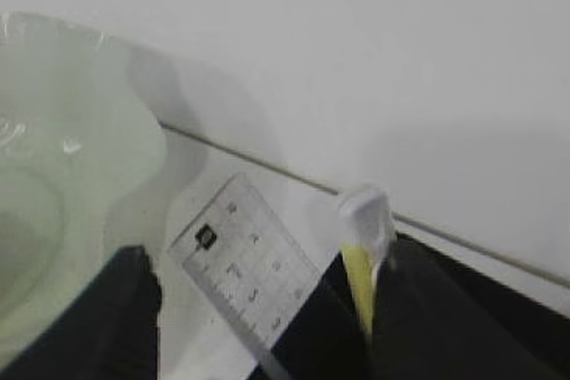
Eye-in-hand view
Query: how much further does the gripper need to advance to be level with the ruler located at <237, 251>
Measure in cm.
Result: 5.5 cm.
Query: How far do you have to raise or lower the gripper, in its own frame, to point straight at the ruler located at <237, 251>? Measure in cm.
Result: Down: 3.6 cm.
